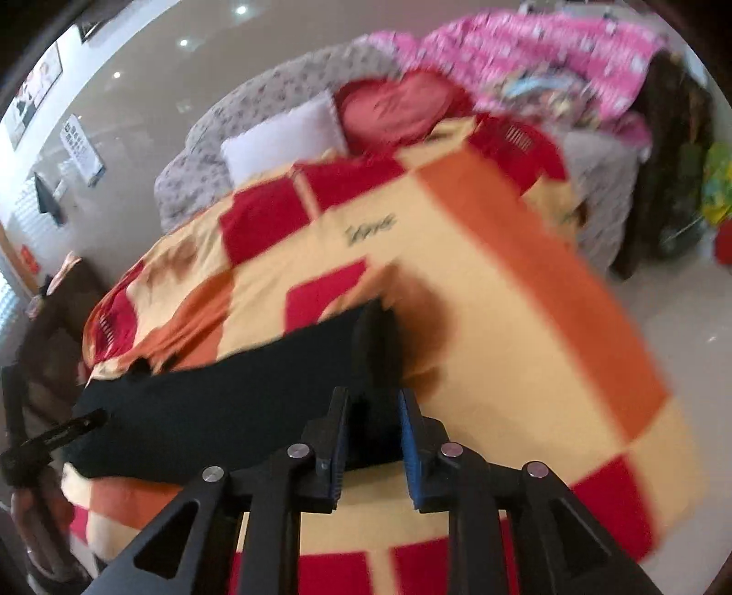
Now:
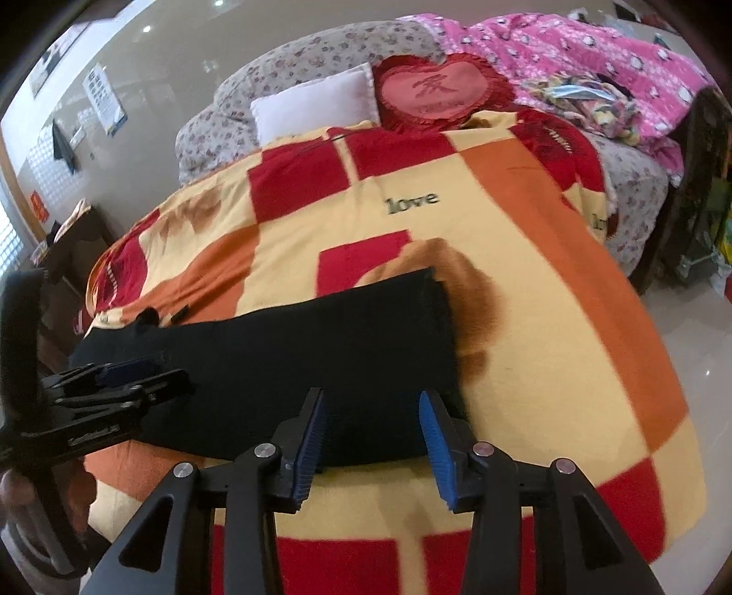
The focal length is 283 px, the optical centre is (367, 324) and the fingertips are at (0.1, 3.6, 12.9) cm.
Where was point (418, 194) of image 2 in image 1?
[377, 219]
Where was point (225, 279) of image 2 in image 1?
[206, 324]
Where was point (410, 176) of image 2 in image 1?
[368, 202]
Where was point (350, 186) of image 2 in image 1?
[312, 220]
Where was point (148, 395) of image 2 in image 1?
[144, 437]
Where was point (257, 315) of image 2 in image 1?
[237, 354]
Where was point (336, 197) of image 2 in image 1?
[301, 232]
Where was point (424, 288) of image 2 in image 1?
[376, 316]
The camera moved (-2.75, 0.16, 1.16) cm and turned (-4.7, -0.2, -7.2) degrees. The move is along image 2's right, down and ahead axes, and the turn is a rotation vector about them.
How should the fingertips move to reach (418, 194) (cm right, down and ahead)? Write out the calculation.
Same point in image 1: (377, 219)
Lens distortion: too large to triangulate
Estimated depth ≈ 27.8 cm
Right of the camera ≈ 5.5 cm
Down from the camera ≈ -14.0 cm
Offset = (right, down, depth) − fingertips = (5.5, -14.0, 27.8) − (0.1, 3.6, 12.9) = (5.4, -17.6, 14.9) cm
Between the fingers? no
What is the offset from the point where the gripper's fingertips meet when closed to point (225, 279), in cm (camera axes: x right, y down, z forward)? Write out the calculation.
Same point in image 1: (206, 324)
Lens distortion: too large to triangulate
Estimated depth ≈ 27.2 cm
Right of the camera ≈ -15.2 cm
Down from the camera ≈ -4.8 cm
Offset = (right, down, depth) − fingertips = (-15.2, -4.8, 27.2) − (0.1, 3.6, 12.9) = (-15.3, -8.4, 14.3) cm
Between the fingers? no
